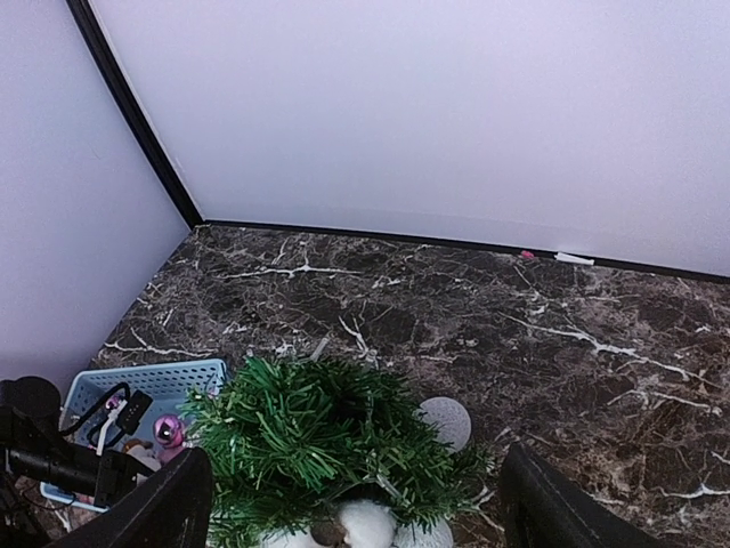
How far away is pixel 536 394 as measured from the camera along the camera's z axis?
0.412 meters

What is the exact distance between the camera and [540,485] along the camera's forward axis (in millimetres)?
70

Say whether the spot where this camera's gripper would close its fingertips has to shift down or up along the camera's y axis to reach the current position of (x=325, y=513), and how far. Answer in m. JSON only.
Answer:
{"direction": "down", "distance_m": 0.064}

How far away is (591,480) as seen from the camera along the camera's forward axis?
0.324 m

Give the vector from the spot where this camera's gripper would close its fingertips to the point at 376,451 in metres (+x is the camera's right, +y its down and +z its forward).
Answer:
(0.010, 0.029, 0.074)

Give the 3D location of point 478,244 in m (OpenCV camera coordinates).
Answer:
(0.200, -0.048, 0.609)

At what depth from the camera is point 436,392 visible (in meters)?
0.451

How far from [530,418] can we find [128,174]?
2.786 feet

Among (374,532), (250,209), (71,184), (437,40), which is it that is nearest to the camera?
(374,532)

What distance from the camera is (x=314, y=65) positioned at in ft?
1.649

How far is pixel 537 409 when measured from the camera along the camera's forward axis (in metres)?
0.401

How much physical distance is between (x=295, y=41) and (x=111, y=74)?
1.423 feet

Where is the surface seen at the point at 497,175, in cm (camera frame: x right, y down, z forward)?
(20.5, -14.3, 52.2)

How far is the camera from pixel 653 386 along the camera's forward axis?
0.368 m

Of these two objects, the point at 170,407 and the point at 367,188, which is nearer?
the point at 170,407

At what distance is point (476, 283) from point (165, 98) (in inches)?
25.87

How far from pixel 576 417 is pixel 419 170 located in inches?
16.02

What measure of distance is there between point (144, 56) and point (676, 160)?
883 mm

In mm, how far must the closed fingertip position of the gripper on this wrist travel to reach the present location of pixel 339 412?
89

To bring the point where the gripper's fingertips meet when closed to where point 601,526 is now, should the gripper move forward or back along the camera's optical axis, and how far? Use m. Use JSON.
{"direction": "back", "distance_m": 0.041}

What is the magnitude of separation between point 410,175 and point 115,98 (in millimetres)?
622

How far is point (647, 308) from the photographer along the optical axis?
43.8 cm

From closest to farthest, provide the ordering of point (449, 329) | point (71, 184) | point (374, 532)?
point (374, 532) → point (449, 329) → point (71, 184)

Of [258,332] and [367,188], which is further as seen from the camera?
[367,188]

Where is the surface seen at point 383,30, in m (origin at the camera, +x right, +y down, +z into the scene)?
(0.037, -0.310, 0.429)

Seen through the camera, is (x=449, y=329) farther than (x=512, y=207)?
No

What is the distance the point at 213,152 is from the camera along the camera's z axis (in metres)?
0.715
